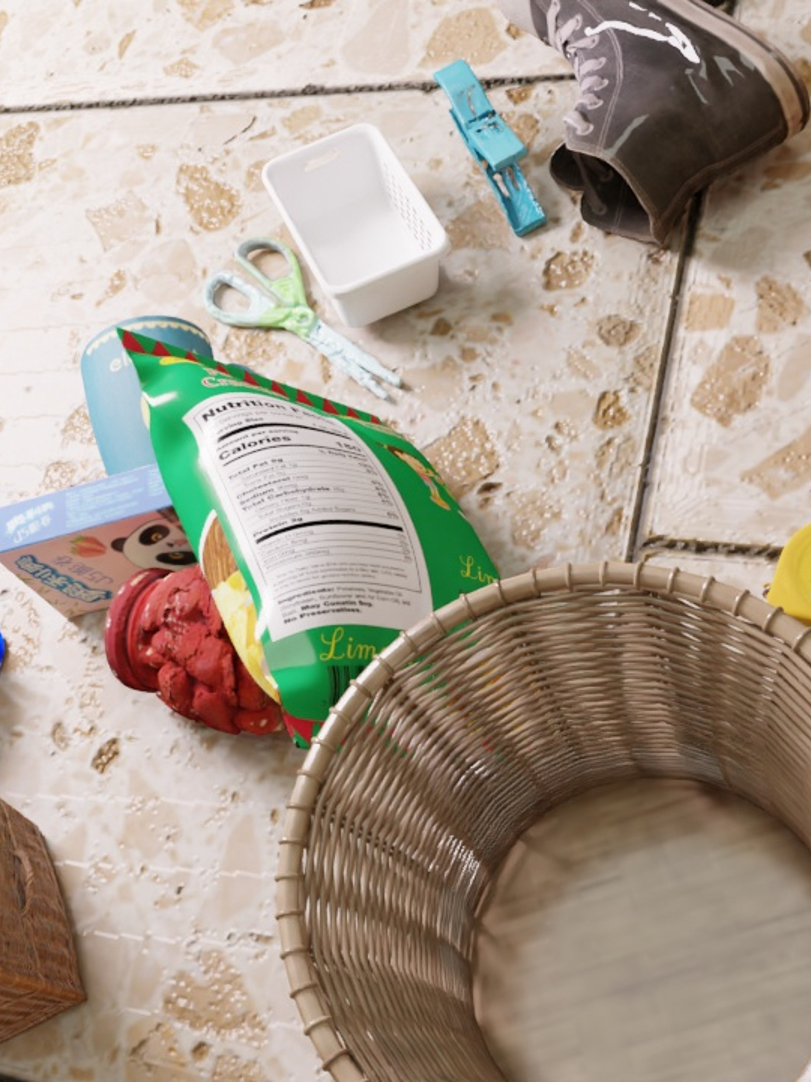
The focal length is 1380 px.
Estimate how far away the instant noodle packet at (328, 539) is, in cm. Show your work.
Opposite edges: (115, 334), (340, 700)
Physical size ≈ 21.4 cm
Size in pixels = √((340 - 115)² + (700 - 334)²) = 430 px
Distance from the camera = focal length · physical size / size in pixels = 1380 · 21.4 / 430 = 68.7 cm
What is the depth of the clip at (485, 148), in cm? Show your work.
Opposite edges: (449, 64), (541, 227)
Physical size ≈ 11.5 cm
Size in pixels = √((541 - 449)² + (227 - 64)²) = 187 px
Distance from the camera = focal length · physical size / size in pixels = 1380 · 11.5 / 187 = 84.9 cm
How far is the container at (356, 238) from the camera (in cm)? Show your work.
Opposite edges: (318, 139), (404, 309)
Physical size ≈ 11.8 cm
Size in pixels = √((404 - 318)² + (309 - 139)²) = 191 px
Distance from the camera = focal length · physical size / size in pixels = 1380 · 11.8 / 191 = 85.3 cm
